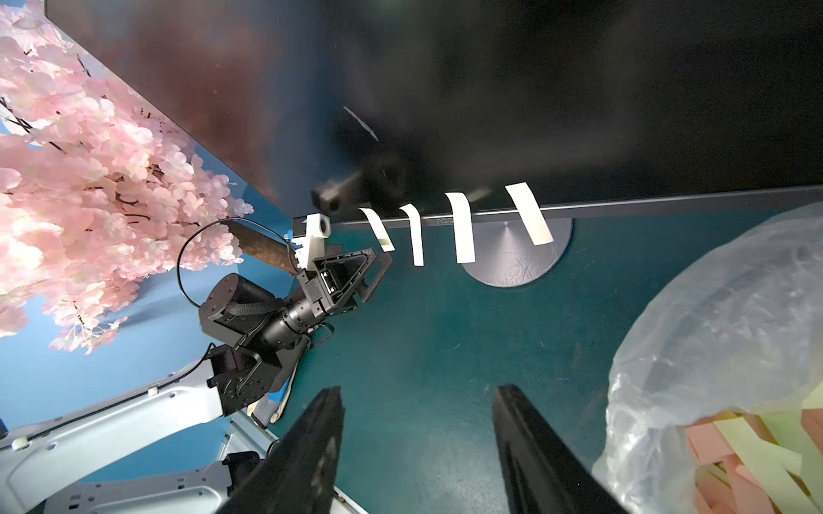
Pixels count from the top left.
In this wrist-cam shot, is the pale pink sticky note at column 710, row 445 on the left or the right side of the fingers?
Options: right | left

right

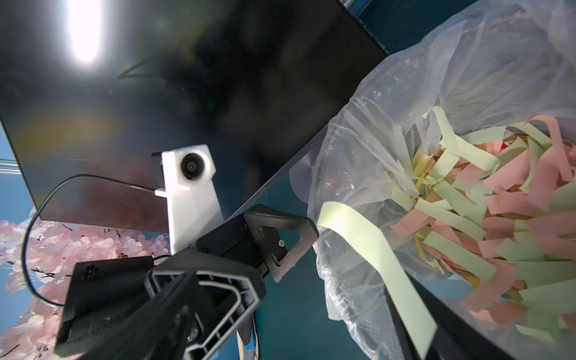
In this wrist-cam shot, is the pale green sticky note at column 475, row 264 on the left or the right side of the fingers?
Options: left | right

right

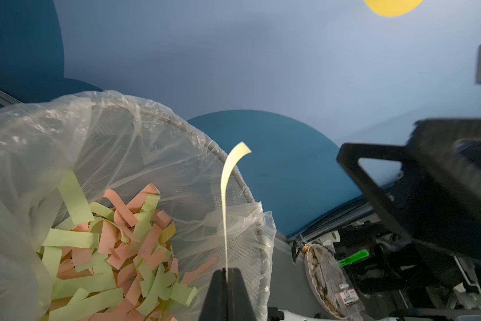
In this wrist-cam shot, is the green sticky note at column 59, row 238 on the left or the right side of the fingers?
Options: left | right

left

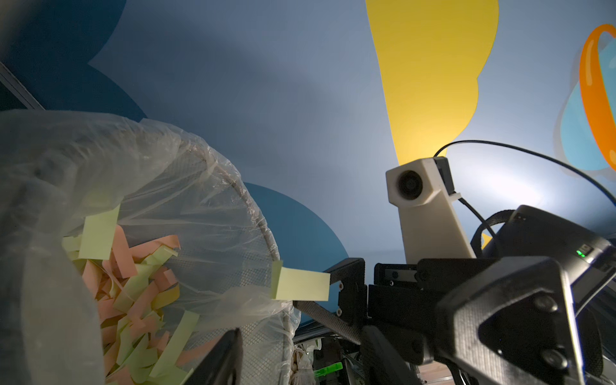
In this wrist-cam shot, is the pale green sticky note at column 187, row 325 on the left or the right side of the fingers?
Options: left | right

left

